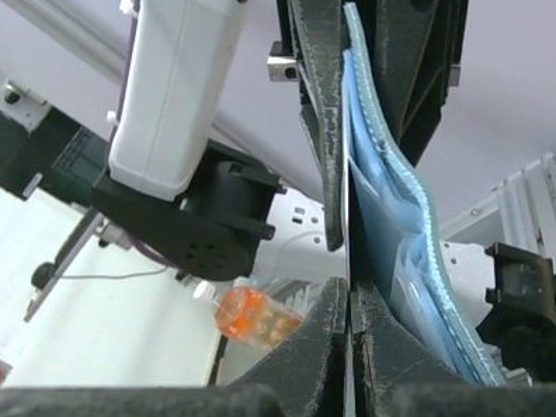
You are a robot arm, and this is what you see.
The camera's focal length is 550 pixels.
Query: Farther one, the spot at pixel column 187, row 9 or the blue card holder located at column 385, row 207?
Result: The spot at pixel column 187, row 9.
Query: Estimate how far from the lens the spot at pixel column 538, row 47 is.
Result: 59.5 cm.
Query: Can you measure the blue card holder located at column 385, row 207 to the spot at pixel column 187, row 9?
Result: 20.7 cm.
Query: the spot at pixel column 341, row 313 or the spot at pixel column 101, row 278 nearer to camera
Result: The spot at pixel column 341, row 313.
